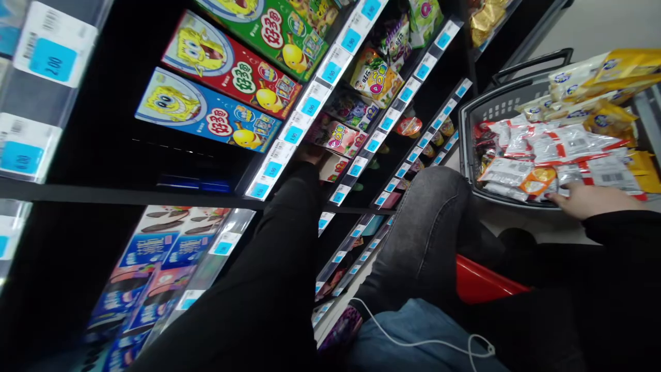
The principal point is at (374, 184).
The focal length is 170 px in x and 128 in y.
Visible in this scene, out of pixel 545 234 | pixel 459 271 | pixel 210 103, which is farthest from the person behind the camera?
pixel 545 234

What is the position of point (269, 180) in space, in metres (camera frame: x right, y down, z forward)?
(-0.223, -0.012, 0.352)

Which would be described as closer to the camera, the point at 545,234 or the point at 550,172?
the point at 550,172

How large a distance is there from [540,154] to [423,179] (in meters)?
0.307

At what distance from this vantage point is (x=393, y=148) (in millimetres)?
706

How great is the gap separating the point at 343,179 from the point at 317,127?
20.8cm

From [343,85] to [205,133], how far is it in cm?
36.4

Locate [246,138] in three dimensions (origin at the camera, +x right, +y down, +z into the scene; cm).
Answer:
(-23.1, -10.9, 29.9)

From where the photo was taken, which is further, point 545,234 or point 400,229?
point 545,234

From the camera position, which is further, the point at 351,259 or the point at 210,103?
the point at 351,259

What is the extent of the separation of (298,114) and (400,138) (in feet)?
1.444

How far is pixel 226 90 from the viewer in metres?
0.250

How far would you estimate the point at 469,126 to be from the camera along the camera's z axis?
0.536 meters

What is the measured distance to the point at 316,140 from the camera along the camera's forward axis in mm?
470

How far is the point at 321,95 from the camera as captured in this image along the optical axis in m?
0.319

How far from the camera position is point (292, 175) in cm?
41.6

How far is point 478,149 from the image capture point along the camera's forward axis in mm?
631

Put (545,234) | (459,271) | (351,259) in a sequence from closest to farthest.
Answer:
(459,271), (545,234), (351,259)

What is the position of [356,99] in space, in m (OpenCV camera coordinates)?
(-0.052, -0.323, 0.473)

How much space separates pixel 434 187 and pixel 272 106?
14.51 inches

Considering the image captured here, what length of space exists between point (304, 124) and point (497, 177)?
49.2cm

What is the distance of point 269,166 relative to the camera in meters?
0.343

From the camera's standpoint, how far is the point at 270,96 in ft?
0.943
